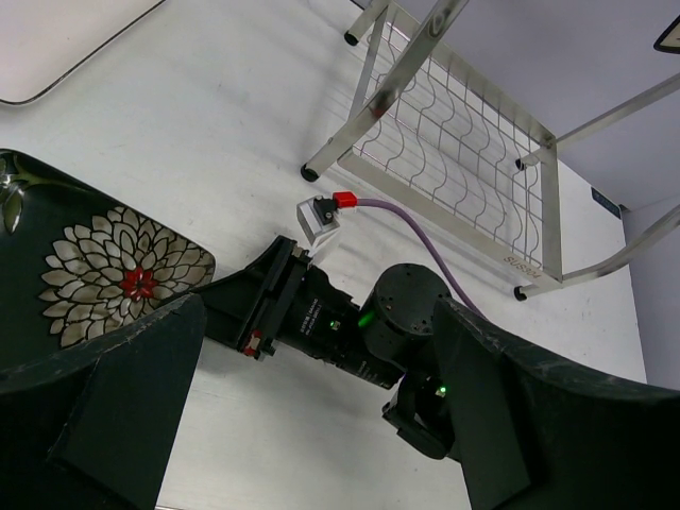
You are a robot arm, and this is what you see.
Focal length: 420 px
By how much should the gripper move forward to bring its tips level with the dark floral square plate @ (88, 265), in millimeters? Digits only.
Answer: 128
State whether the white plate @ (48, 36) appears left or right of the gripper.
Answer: left
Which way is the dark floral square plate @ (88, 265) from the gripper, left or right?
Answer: left
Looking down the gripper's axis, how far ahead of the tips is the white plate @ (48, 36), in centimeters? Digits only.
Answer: 30.8
